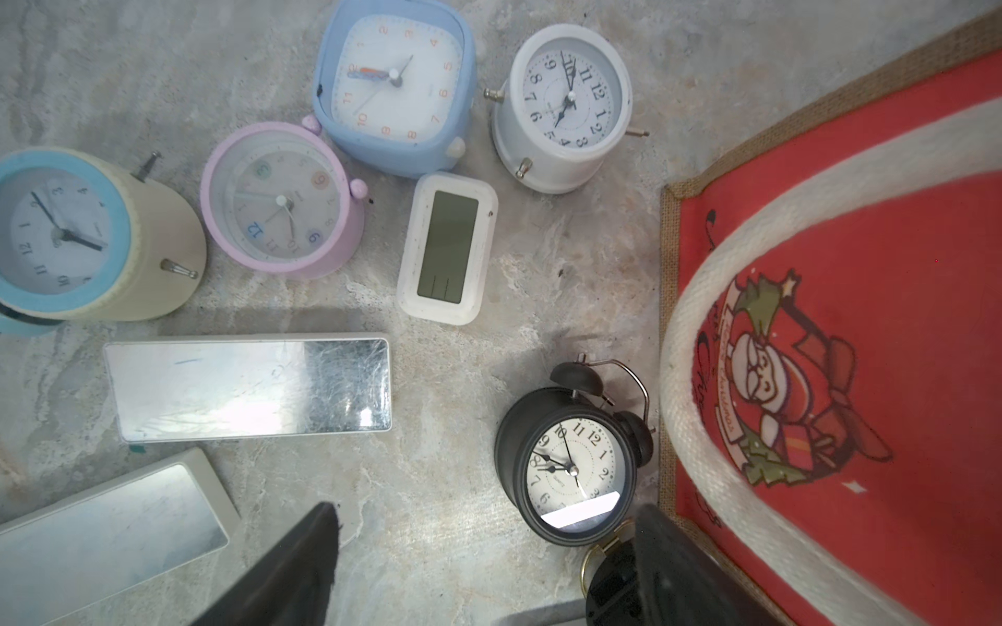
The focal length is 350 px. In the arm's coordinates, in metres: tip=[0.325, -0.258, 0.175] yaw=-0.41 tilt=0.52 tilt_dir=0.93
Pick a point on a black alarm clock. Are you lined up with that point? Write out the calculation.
Black alarm clock: pixel (572, 450)
Spot straight below the gripper: (465, 400)
Gap right in the picture ≈ 0.068 m
Gap up in the picture ≈ -0.025 m
Picture right, in the arm's axes = (cos(yaw), sin(yaw)) = (cos(-0.41), sin(-0.41)) = (0.917, -0.399)
Picture up, in the arm's axes = (-sin(yaw), cos(yaw)) = (0.399, 0.917)
Move = gap right * picture right + gap up * picture up = 0.068 * (0.917, -0.399) + (-0.025) * (0.399, 0.917) = (0.052, -0.050) m
Goal = tip + move = (0.325, -0.258) + (0.052, -0.050) = (0.377, -0.308) m
Distance to move = sqrt(0.052^2 + (-0.050)^2) = 0.072 m
Lined up (within 0.02 m)? 0.072 >= 0.02, so no
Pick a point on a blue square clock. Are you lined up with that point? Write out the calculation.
Blue square clock: pixel (394, 76)
Spot straight below the gripper: (465, 400)
Gap right in the picture ≈ -0.044 m
Gap up in the picture ≈ 0.190 m
Picture right, in the arm's axes = (cos(yaw), sin(yaw)) = (cos(-0.41), sin(-0.41)) = (0.917, -0.399)
Picture up, in the arm's axes = (-sin(yaw), cos(yaw)) = (0.399, 0.917)
Move = gap right * picture right + gap up * picture up = -0.044 * (0.917, -0.399) + 0.190 * (0.399, 0.917) = (0.035, 0.192) m
Goal = tip + move = (0.325, -0.258) + (0.035, 0.192) = (0.360, -0.066) m
Distance to move = sqrt(0.035^2 + 0.192^2) = 0.195 m
Lined up (within 0.02 m)? 0.195 >= 0.02, so no
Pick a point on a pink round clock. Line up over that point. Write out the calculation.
Pink round clock: pixel (283, 209)
Spot straight below the gripper: (465, 400)
Gap right in the picture ≈ -0.114 m
Gap up in the picture ≈ 0.119 m
Picture right, in the arm's axes = (cos(yaw), sin(yaw)) = (cos(-0.41), sin(-0.41)) = (0.917, -0.399)
Picture up, in the arm's axes = (-sin(yaw), cos(yaw)) = (0.399, 0.917)
Move = gap right * picture right + gap up * picture up = -0.114 * (0.917, -0.399) + 0.119 * (0.399, 0.917) = (-0.057, 0.155) m
Goal = tip + move = (0.325, -0.258) + (-0.057, 0.155) = (0.268, -0.103) m
Distance to move = sqrt((-0.057)^2 + 0.155^2) = 0.165 m
Lined up before moving (within 0.02 m)? 0.165 >= 0.02, so no
